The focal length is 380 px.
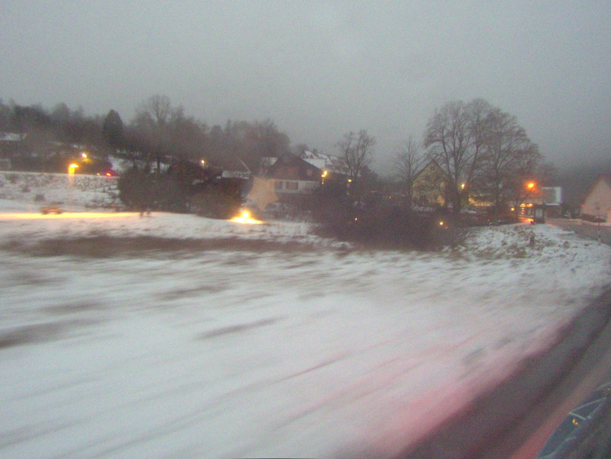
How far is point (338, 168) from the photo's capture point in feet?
226

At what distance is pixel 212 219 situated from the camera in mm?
46373

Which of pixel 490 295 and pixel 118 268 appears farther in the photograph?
pixel 118 268

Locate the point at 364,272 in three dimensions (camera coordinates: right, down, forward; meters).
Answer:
(1.50, 1.08, 9.99)

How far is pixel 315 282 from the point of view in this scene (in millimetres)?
8396

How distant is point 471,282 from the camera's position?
967 cm

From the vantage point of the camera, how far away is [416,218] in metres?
32.9

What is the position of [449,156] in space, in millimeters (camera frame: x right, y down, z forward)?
(28791, -14156, 78365)

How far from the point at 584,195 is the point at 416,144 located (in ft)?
131

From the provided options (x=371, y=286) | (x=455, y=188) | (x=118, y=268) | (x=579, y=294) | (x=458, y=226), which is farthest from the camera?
(x=455, y=188)

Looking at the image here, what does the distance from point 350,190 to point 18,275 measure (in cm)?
6385

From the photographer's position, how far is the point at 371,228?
33066 millimetres

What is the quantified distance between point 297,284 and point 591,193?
93718mm

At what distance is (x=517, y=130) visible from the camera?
56742 millimetres

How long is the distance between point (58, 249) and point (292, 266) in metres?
9.22

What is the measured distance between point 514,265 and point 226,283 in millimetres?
10504

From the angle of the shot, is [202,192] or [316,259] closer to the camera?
[316,259]

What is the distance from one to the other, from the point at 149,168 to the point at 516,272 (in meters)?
52.4

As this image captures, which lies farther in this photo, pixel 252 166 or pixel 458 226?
pixel 252 166

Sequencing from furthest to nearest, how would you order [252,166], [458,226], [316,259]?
[252,166], [458,226], [316,259]

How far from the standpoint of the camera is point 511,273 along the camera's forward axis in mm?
11521

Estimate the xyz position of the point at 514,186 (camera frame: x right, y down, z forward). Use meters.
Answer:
(30.14, -6.09, 57.40)

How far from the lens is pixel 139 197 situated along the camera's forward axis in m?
51.7
